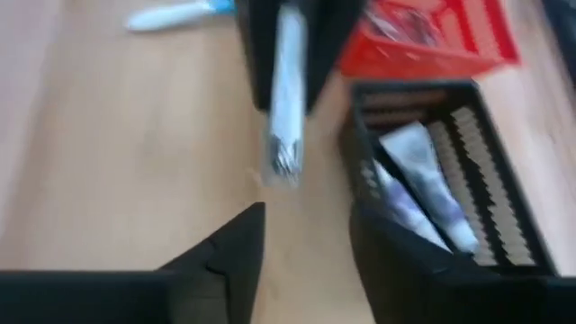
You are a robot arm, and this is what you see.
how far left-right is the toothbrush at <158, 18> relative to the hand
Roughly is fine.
Relative to the jaws, the side-to-side position of the toothbrush at <158, 18> is 10 cm to the left.

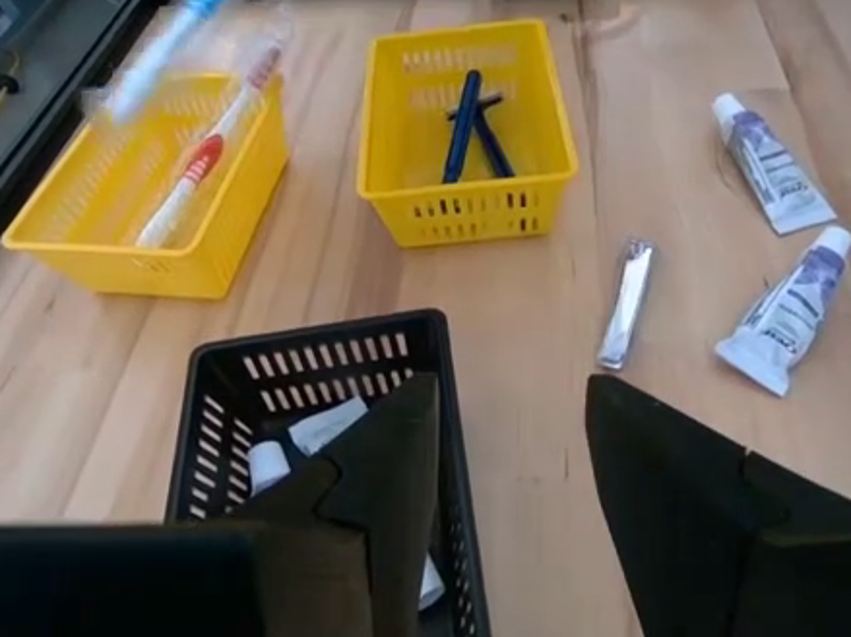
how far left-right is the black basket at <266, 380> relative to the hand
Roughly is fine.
Relative to the jaws, the side-to-side position of the black basket at <266, 380> is 10 cm to the left.

